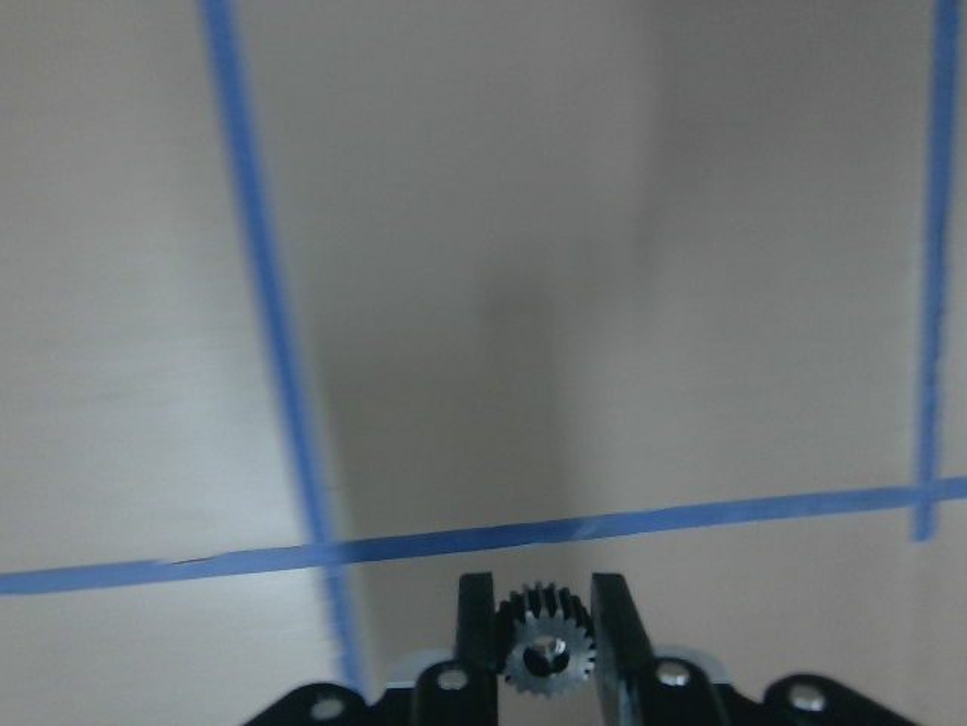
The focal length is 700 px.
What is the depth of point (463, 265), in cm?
25.6
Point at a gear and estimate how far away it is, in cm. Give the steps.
Position in the image: (541, 620)
Opposite edges: (541, 584), (551, 694)
Apparent size = sqrt((551 - 541)**2 + (694 - 584)**2) = 110 px
Actual size ~ 2.2 cm
Depth = focal length * actual size / apparent size = 700 * 2.2 / 110 = 14.0 cm
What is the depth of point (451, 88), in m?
0.242
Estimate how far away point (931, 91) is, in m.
0.249
